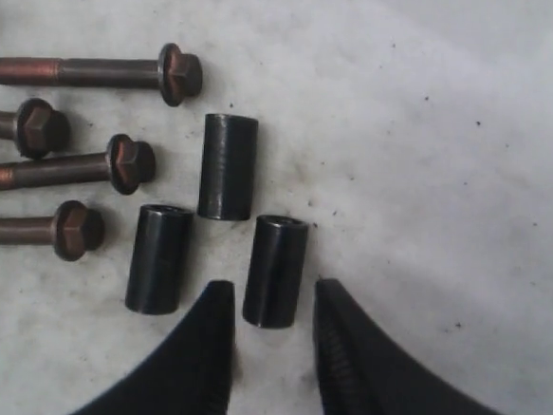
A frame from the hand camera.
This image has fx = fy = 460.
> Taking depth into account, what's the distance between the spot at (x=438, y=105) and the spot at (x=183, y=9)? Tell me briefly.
Straight-line distance, the spot at (x=438, y=105) to the spot at (x=183, y=9): 9.5cm.
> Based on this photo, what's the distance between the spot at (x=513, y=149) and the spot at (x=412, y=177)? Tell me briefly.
The vector from the spot at (x=513, y=149) to the spot at (x=412, y=177) has a length of 3.5cm.
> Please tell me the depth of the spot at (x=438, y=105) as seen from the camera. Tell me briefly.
The spot at (x=438, y=105) appears at a camera distance of 15.8cm.
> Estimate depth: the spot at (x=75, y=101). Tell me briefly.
Seen from the camera, the spot at (x=75, y=101) lies at a depth of 16.6cm.
